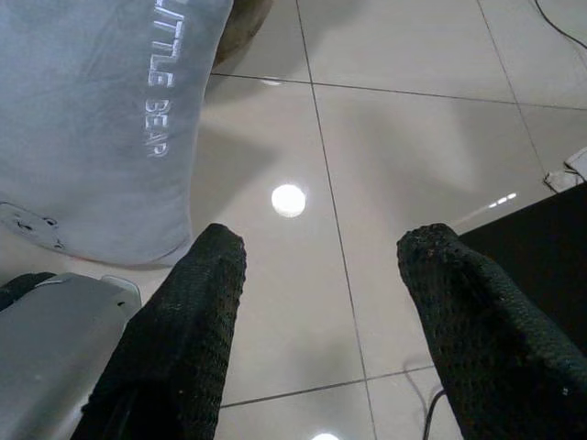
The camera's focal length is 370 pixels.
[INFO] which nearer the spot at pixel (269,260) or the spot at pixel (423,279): spot at pixel (423,279)
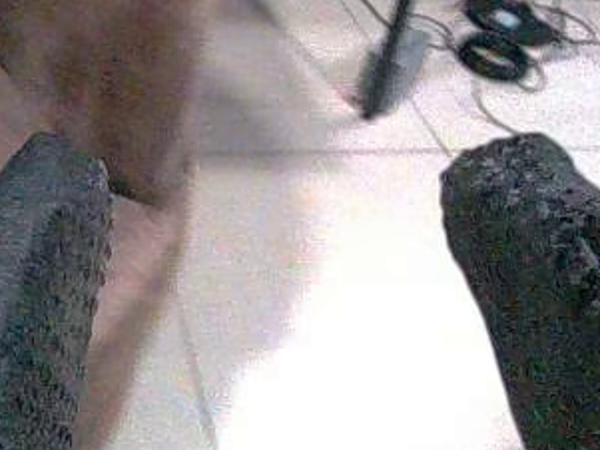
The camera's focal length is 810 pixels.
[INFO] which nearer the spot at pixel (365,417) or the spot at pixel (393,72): spot at pixel (365,417)
